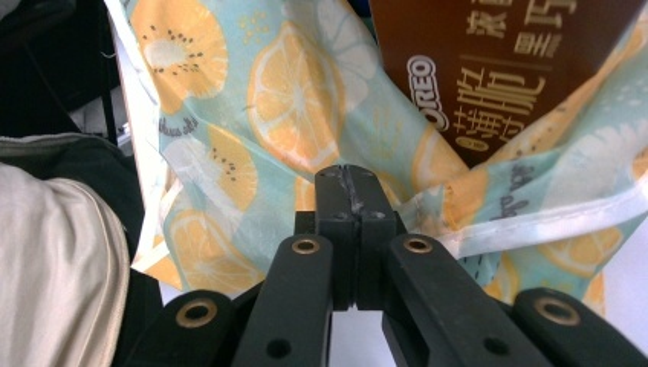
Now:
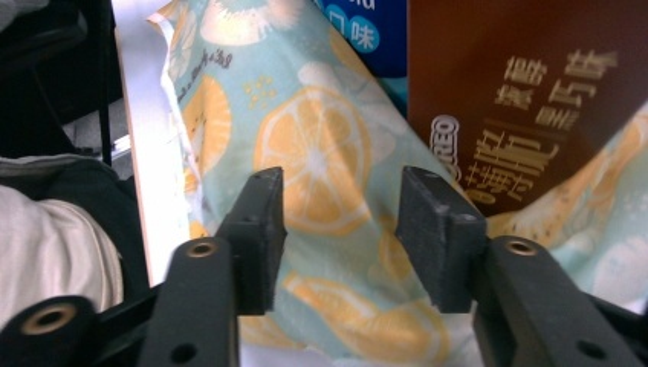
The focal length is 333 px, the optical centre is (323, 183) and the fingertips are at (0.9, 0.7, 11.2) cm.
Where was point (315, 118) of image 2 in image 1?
[297, 54]
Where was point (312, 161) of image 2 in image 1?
[297, 97]
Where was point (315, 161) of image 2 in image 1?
[298, 97]
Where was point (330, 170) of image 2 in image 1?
[307, 106]
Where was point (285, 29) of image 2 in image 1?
out of view
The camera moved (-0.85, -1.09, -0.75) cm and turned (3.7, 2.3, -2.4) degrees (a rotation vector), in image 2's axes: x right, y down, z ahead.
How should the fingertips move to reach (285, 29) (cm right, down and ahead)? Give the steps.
In image 1: out of view, so can't triangulate
Depth ≈ 13.8 cm
Right of the camera = (x - centre x) × depth / focal length = (285 - 323) × 13.8 / 333 = -1.6 cm
Down from the camera = (y - centre y) × depth / focal length = (29 - 183) × 13.8 / 333 = -6.4 cm
From the fingertips = (right, down, depth) - fingertips = (-1.6, -6.4, 13.8) - (0.9, 0.7, 11.2) = (-2.5, -7.1, 2.6) cm
Would the fingertips close on that exact spot? no
